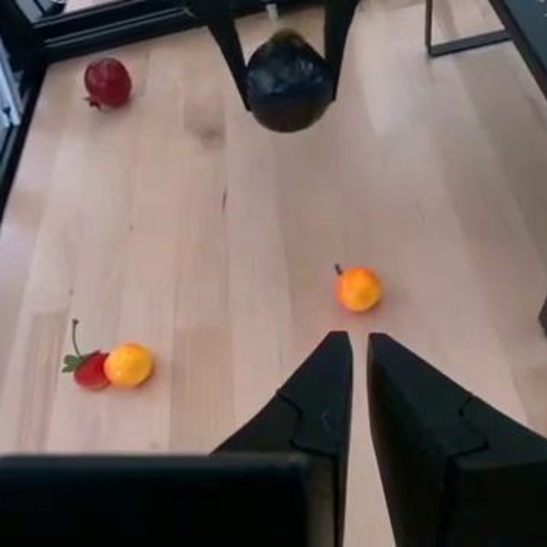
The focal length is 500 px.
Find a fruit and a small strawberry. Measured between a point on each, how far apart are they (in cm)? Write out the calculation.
Fruit: at (359, 286), depth ≈ 34.4 cm
Small strawberry: at (85, 365), depth ≈ 36.0 cm
Offset across the image ≈ 20.7 cm
Depth offset = 36.0 − 34.4 = 1.6 cm
Total distance = √(offset across the image² + depth offset²) = √(20.7² + 1.6²) = 20.8 cm
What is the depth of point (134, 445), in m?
0.341
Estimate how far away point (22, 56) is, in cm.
60.4
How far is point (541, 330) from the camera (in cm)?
33.2
